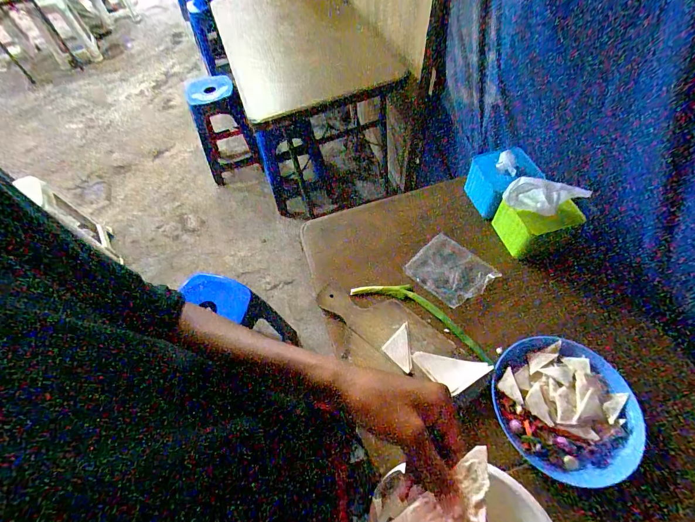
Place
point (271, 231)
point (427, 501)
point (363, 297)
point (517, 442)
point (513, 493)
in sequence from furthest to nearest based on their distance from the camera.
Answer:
point (271, 231), point (363, 297), point (517, 442), point (513, 493), point (427, 501)

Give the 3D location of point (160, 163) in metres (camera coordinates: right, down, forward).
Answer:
(-1.152, -0.600, 2.033)

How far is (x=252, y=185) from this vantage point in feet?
6.036

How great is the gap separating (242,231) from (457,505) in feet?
5.418

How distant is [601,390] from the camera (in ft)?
1.814

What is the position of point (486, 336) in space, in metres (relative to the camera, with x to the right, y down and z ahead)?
(0.264, 0.143, 0.629)

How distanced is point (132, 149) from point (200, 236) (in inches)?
37.67

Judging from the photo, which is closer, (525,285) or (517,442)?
(517,442)

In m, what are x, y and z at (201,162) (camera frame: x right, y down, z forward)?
(-0.883, -0.595, 2.003)

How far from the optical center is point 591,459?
51.3 cm

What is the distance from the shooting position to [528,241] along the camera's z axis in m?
0.698

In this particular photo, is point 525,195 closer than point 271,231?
Yes

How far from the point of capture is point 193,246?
1.761 meters

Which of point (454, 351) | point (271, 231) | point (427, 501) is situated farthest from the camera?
point (271, 231)

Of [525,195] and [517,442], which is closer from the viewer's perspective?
[517,442]

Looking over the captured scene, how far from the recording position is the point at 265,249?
5.349ft

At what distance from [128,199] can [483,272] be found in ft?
6.781

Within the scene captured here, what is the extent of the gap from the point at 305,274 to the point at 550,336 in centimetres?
106.7

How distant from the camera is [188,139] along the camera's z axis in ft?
6.671

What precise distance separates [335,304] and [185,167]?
1753 millimetres

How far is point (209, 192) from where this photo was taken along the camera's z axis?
1.873 m

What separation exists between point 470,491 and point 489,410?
34.9 centimetres

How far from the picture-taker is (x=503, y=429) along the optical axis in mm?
531
